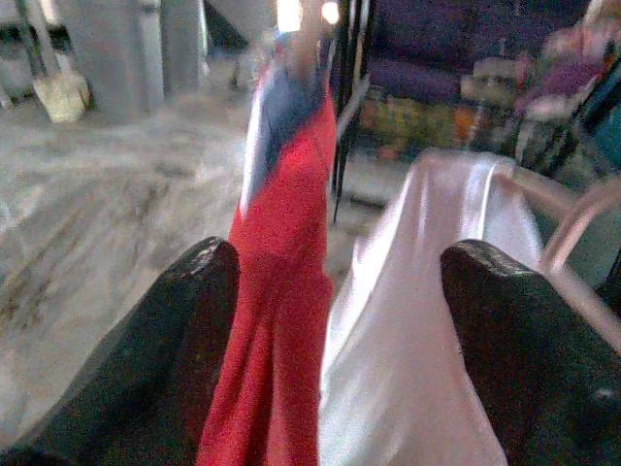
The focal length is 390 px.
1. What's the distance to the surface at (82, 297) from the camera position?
about 0.960 m
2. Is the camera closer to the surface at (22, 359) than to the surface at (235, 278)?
no
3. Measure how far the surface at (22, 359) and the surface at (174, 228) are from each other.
about 0.495 m
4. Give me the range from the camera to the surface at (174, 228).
about 1.192 m
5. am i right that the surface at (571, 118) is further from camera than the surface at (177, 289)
yes
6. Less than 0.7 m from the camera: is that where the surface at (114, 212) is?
no
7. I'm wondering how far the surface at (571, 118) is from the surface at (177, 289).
about 1.059 m
